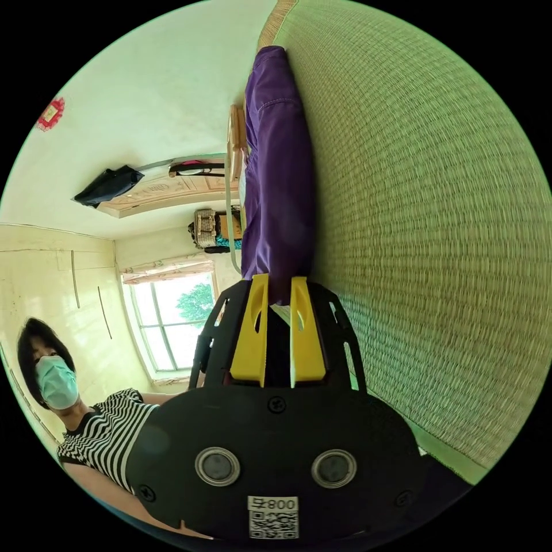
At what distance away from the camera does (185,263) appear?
2.925m

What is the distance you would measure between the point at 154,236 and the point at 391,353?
3.813 meters

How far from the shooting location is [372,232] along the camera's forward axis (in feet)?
0.387

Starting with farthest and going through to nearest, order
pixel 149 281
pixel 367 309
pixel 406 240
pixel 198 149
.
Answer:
pixel 149 281 > pixel 198 149 > pixel 367 309 > pixel 406 240

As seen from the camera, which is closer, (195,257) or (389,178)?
(389,178)

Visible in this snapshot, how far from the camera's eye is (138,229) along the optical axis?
2284 millimetres

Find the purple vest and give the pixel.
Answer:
(280, 184)

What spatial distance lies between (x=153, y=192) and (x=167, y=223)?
3.968 ft

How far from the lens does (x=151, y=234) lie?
2624 mm

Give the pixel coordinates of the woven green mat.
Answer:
[425, 218]

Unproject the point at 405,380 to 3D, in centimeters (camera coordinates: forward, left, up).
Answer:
(8.8, -9.7, -7.5)

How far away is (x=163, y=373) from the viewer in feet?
11.510

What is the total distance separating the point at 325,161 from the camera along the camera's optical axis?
0.160 metres

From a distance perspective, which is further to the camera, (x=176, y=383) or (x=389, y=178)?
(x=176, y=383)

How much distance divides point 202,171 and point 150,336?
412.1cm

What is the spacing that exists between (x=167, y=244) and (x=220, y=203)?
5.221 ft

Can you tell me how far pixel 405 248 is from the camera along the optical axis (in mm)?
91

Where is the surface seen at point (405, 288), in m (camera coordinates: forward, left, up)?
(0.094, -0.089, -0.004)

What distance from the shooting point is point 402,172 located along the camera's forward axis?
0.077 m
